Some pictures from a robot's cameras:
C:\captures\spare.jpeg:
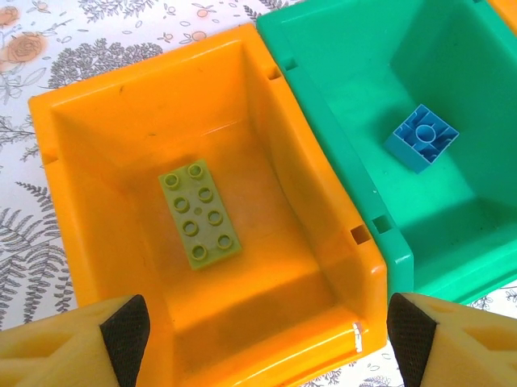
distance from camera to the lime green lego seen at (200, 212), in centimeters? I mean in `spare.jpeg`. 19.2 cm
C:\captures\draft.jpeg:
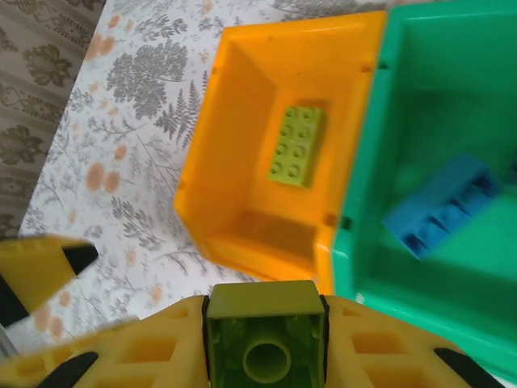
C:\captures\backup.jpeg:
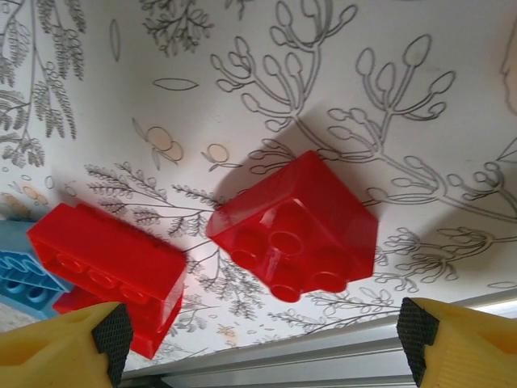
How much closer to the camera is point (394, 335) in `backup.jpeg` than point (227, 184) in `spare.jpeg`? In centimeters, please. 8.9 cm
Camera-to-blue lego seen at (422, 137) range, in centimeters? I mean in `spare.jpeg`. 21.1 cm
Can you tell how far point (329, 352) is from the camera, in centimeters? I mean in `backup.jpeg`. 15.9 cm
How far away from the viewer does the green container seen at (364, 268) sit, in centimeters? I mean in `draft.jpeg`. 19.5 cm
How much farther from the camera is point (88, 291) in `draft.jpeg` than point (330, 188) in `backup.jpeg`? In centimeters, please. 30.1 cm
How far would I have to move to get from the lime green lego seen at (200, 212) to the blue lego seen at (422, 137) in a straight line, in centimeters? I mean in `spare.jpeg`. 15.5 cm
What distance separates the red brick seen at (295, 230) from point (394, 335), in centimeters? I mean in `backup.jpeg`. 8.7 cm
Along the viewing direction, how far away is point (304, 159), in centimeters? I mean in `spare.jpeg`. 14.4 cm
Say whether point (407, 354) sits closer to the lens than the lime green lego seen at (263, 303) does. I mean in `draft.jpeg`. yes
